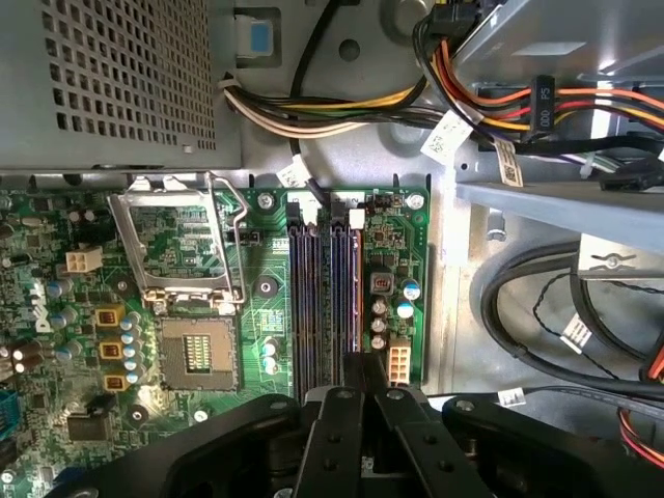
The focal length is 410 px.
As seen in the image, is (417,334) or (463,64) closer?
(463,64)

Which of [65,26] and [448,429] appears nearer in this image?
[65,26]

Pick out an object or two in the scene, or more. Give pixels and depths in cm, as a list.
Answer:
- open processor socket (198, 354): 21.6 cm
- ram (358, 301): 19.5 cm

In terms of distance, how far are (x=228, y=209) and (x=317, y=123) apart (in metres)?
0.059

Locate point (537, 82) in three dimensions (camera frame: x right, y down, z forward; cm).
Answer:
(8.1, -6.8, 16.1)

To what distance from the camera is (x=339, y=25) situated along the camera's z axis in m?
0.190

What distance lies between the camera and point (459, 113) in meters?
0.149

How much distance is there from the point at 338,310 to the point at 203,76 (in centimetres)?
11.9

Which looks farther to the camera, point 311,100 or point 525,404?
point 525,404

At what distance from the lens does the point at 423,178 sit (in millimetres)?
203

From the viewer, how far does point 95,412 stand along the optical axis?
22.4 centimetres

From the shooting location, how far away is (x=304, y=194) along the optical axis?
19.6 centimetres

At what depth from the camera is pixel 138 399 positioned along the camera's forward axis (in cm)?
22.3

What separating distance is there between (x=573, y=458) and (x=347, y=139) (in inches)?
6.22

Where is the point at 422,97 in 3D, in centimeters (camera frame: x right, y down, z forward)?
(4.2, -7.3, 19.1)

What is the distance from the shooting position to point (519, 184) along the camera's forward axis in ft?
0.518

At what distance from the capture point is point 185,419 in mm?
225

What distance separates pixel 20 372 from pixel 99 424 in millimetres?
51
